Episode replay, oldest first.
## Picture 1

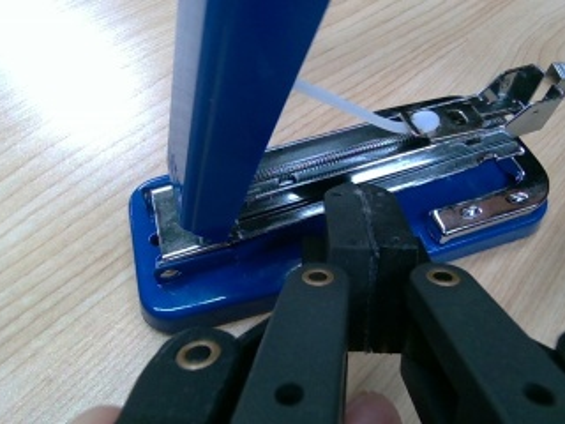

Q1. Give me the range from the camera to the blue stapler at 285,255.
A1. 10.7 cm

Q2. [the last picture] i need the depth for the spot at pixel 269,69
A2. 6.4 cm

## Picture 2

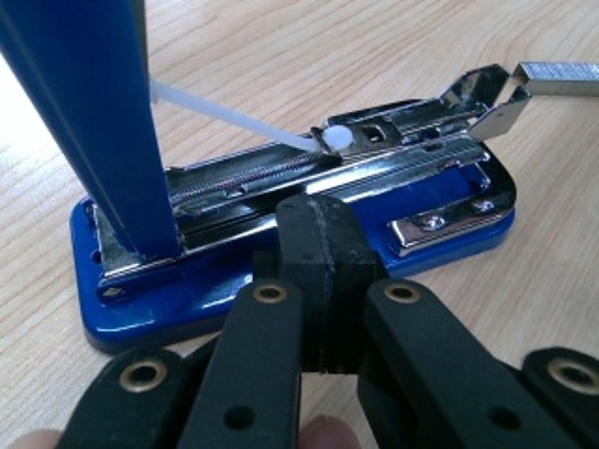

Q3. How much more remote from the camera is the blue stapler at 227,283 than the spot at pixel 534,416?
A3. 5.8 cm

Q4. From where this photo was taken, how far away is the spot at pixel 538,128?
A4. 17.3 cm

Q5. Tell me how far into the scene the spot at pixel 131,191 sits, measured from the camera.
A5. 7.6 cm

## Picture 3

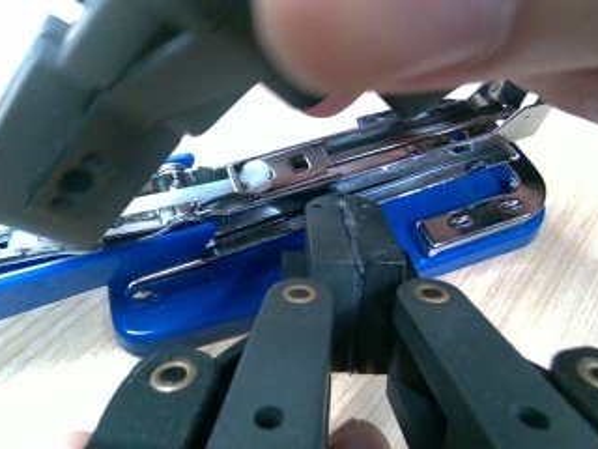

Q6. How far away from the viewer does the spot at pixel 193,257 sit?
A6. 10.3 cm

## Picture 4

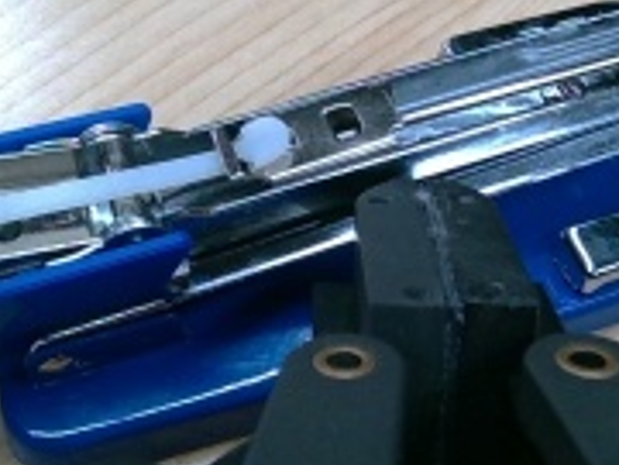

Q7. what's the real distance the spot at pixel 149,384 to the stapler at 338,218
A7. 3.5 cm

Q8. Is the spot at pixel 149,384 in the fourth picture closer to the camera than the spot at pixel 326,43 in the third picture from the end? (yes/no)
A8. yes

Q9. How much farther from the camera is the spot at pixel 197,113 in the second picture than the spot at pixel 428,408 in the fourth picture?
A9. 8.3 cm

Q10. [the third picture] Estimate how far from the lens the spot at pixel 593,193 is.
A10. 14.4 cm

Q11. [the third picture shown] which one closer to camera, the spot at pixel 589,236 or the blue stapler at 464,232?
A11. the blue stapler at 464,232

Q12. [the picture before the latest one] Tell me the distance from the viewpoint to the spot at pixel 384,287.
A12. 6.8 cm

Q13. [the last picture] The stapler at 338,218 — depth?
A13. 10.5 cm

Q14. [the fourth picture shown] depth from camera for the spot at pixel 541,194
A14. 11.5 cm

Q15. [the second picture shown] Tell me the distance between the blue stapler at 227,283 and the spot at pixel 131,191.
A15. 3.9 cm

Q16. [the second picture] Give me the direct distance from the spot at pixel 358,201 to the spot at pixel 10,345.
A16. 10.0 cm

